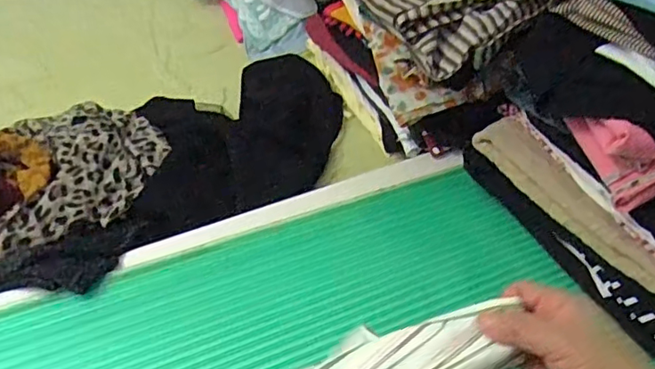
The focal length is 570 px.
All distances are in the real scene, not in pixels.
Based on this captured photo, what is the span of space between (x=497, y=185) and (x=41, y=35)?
0.758 meters

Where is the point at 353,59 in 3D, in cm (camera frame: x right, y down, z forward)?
(3.9, -18.1, 82.0)

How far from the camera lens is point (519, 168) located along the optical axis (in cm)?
62.1

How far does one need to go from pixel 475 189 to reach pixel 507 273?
0.102 meters

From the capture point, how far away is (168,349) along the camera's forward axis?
62.6cm

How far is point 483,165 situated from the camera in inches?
26.78

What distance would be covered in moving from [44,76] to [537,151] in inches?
28.62

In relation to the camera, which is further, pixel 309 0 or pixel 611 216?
pixel 309 0

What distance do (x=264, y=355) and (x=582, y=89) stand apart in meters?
0.438

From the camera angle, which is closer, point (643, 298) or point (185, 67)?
point (643, 298)

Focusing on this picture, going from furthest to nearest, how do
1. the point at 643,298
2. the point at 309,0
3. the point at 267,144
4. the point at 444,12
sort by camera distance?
the point at 309,0
the point at 267,144
the point at 444,12
the point at 643,298

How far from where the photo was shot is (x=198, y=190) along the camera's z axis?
0.705 meters

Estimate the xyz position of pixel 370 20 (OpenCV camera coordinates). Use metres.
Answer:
(0.057, -0.214, 0.740)

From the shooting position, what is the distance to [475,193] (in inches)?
25.96

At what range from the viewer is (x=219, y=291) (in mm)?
652

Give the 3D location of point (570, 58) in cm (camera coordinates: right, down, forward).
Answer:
(25.3, -13.1, 57.3)

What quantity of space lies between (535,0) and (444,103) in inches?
6.15

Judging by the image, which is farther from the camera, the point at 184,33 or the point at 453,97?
the point at 184,33

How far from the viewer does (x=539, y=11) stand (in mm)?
591

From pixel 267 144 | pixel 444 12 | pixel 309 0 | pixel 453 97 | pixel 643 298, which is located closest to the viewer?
pixel 643 298

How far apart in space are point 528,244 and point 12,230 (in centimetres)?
55.6

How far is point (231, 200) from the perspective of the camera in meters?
0.704

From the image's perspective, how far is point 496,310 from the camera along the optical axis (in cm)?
38.3
